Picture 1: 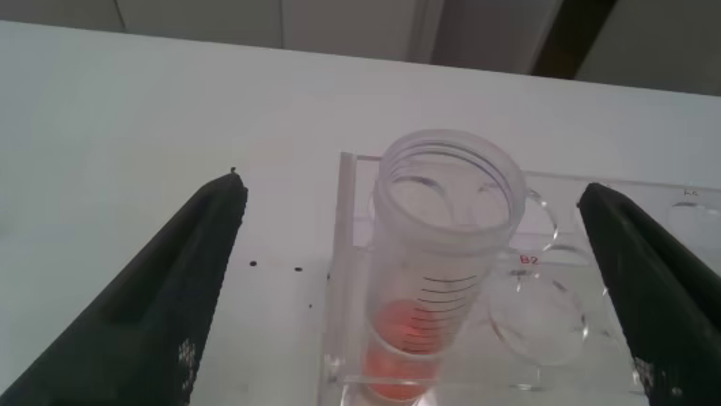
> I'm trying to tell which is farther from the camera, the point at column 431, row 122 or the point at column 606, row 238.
point at column 431, row 122
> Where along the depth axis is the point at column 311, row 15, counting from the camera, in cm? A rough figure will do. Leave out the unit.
96
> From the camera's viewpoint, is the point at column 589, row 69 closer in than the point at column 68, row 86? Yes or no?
No.
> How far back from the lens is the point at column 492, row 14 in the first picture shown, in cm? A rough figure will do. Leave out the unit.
91
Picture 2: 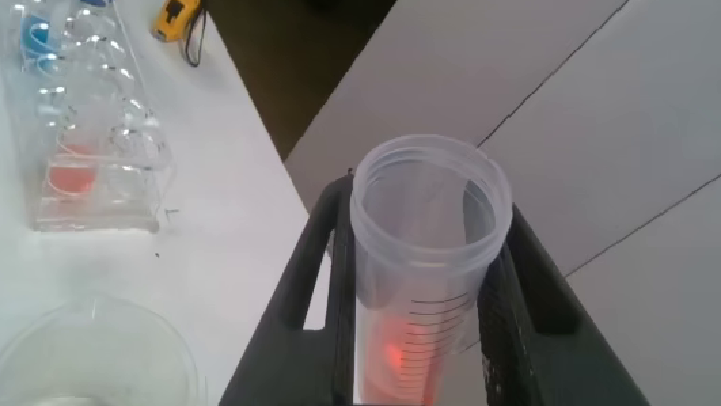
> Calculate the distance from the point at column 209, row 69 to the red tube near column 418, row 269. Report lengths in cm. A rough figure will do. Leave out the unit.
54
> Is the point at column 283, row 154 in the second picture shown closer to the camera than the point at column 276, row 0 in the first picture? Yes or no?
No.
